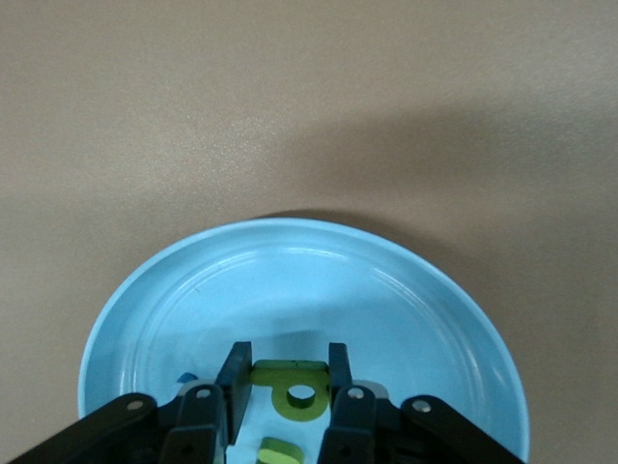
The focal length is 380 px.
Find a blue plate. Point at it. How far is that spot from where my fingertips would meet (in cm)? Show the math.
Where the fingertips would meet: pixel (288, 377), depth ~ 16.4 cm
Blue plate: pixel (288, 285), depth ~ 17.4 cm
Forward = object depth - fingertip depth = 17.4 - 16.4 = 1.0 cm
Right of the fingertips ~ -0.1 cm
Down from the fingertips ~ -3.9 cm
Distance = sqrt(forward**2 + right**2 + down**2) = sqrt(1.0**2 + (-0.1)**2 + (-3.9)**2) = 4.0 cm
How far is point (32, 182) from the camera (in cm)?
18.2
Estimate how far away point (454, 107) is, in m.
0.155
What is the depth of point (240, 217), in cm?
17.4
